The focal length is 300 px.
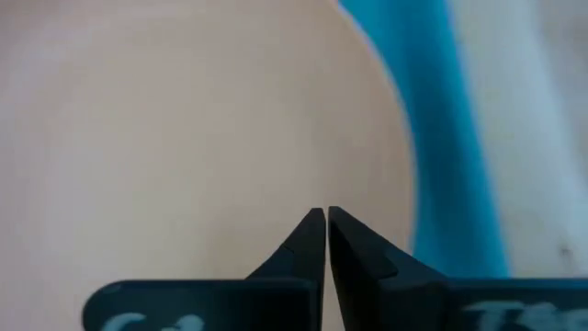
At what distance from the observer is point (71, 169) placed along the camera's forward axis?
149 mm

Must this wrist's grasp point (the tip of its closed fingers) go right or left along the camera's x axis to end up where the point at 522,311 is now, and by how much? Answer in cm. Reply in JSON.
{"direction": "right", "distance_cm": 1.7}

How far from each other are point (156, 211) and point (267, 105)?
7.5 centimetres

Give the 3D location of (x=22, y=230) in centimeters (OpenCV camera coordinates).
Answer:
(-13.6, 3.0, 14.6)

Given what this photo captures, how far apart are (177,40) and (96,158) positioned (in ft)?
0.241

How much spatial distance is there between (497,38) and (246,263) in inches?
6.41

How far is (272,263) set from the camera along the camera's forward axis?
65mm

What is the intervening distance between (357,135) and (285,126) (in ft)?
0.116

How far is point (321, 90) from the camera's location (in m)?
0.147

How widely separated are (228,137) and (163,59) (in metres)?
0.056

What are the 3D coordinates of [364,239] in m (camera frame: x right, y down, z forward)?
(0.018, 0.018, 0.078)

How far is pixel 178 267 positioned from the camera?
0.140 metres

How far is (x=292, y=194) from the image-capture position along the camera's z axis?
0.141 m

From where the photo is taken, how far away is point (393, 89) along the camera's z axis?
0.145 m

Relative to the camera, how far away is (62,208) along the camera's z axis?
147mm

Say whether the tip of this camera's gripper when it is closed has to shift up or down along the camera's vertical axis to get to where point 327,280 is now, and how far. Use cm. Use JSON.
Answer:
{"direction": "down", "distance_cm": 3.0}

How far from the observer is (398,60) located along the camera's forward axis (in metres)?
0.146

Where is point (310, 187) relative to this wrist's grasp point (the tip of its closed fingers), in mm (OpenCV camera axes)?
(-4, -11, 31)

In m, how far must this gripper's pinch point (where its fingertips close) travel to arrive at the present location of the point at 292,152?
0.045

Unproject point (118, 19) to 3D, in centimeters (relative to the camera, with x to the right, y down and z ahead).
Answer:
(-9.6, -8.0, 15.8)

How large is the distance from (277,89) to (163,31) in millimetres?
70

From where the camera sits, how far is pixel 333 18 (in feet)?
0.496
